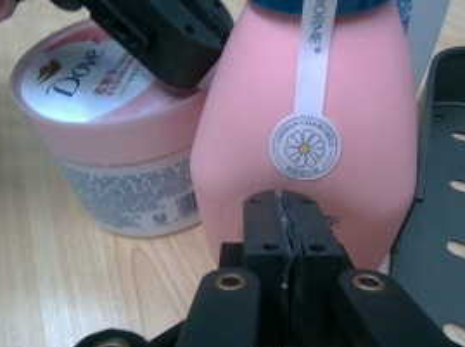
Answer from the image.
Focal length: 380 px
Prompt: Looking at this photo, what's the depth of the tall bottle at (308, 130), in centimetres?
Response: It's 9.2 centimetres away.

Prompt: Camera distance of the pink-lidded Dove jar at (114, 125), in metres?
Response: 0.132 metres.

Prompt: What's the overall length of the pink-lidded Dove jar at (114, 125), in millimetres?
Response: I'd put the pink-lidded Dove jar at (114, 125) at 107 millimetres.

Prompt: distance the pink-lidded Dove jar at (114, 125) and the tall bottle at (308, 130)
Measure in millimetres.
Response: It comes to 73 millimetres.

